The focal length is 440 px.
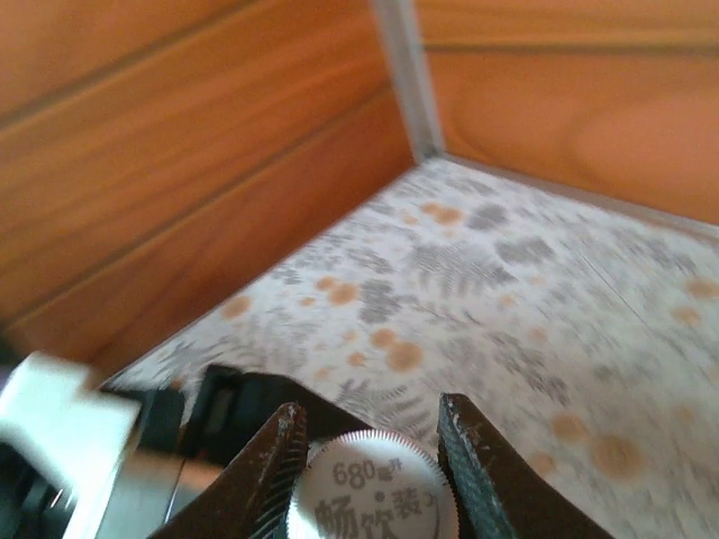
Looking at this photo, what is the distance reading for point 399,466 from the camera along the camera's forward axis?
2.54 inches

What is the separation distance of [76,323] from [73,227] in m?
0.15

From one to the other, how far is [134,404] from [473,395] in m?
0.37

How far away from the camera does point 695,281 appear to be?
434 millimetres

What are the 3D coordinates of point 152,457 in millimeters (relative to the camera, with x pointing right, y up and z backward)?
(-47, -41, -98)

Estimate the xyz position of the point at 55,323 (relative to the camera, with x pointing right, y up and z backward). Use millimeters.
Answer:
(-431, -71, -611)

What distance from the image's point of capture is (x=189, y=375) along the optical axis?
575 mm

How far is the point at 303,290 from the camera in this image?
630mm

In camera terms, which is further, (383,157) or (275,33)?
(383,157)

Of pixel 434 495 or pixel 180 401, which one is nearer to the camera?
pixel 434 495

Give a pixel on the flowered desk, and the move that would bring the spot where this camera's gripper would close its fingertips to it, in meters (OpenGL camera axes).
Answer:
(539, 292), offset (0.198, 0.011, -0.392)

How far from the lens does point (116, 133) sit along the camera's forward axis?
22.03 inches

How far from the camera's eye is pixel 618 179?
56.3 cm

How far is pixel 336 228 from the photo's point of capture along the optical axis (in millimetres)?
723

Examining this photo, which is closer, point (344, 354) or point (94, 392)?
point (94, 392)

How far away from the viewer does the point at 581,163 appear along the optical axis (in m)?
0.59

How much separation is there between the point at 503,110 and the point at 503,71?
0.06 metres

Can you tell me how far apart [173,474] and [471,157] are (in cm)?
76.6
